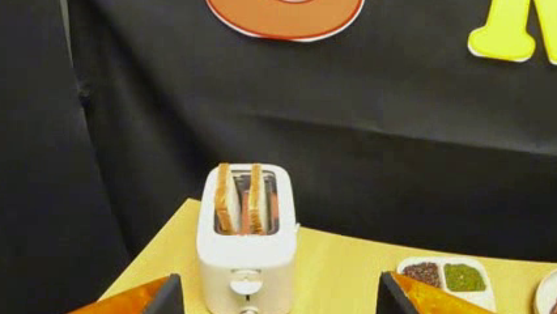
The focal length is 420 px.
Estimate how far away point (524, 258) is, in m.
0.712
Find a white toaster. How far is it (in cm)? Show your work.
Location: (247, 244)
Edge pixels: (196, 242), (296, 242)
Size in pixels = 296 − 196 = 100 px
True size ≈ 11.0 cm
Distance = focal length × true size / size in pixels = 420 × 11.0 / 100 = 46.2 cm
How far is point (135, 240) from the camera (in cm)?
97.7
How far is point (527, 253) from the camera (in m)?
0.705
